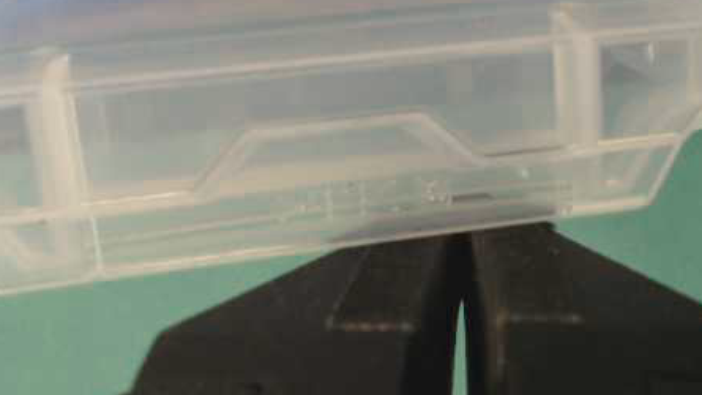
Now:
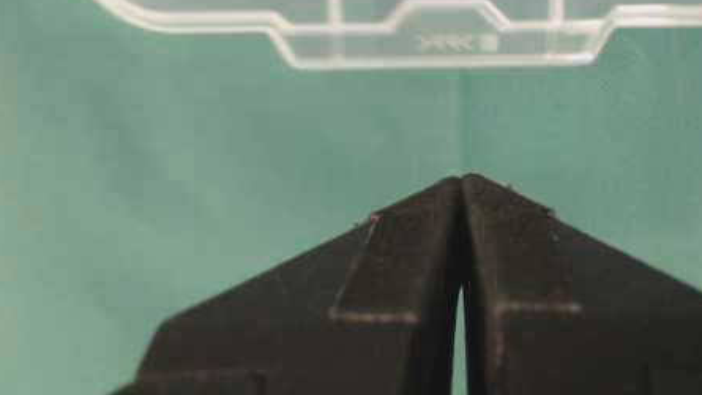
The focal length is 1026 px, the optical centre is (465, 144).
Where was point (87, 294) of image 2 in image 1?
out of view
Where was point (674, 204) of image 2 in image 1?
out of view
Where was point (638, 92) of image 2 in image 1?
out of view
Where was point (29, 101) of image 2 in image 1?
out of view
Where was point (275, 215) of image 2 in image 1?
out of view
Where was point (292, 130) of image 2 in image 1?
out of view
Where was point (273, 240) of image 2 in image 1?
out of view
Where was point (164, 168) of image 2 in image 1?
out of view
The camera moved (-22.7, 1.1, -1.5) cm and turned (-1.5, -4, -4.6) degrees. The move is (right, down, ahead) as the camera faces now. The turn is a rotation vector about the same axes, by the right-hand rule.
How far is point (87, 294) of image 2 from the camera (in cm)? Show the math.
In image 1: out of view, so can't triangulate
Depth by eye ≈ 29.0 cm
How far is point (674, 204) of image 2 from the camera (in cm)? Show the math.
In image 1: out of view, so can't triangulate
Depth by eye ≈ 30.2 cm
